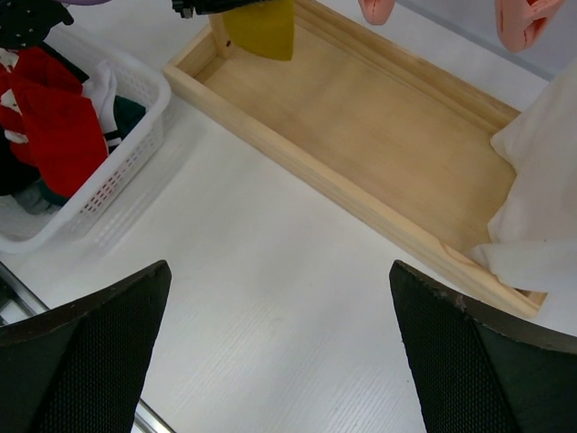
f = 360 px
Depth to pixel [263, 157], please. Reply in plain English. Answer: The camera sees pixel [263, 157] at a depth of 512 millimeters.
Is distance camera to pixel [443, 383] smaller than 200 millimeters? Answer: Yep.
How much depth separates pixel [550, 332] from pixel [314, 149]? Reply in plain English. Answer: From the camera, pixel [314, 149] is more distant than pixel [550, 332] by 430 millimeters.
In this photo, does pixel [207, 164] lie less than 1000 millimeters from the point the shot was taken from? Answer: Yep.
From where this photo was taken, how far away is pixel [21, 303]? Reply in plain English. Answer: Along the camera's viewing axis, pixel [21, 303] is 448 millimeters out.
Compute the depth of pixel [15, 290] in camera coordinates. Reply in plain English. Answer: The depth of pixel [15, 290] is 454 millimeters.
